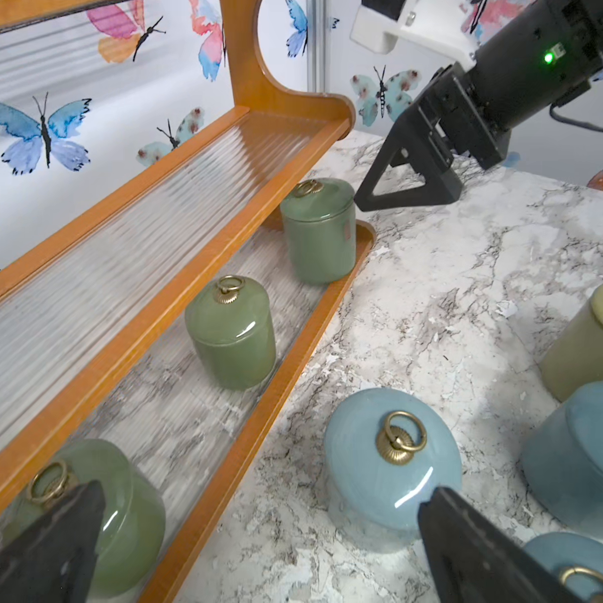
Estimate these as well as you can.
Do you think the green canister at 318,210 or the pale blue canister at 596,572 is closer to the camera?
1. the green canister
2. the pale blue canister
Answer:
2.
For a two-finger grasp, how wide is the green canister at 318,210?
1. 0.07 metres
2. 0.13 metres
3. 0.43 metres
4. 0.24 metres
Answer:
1.
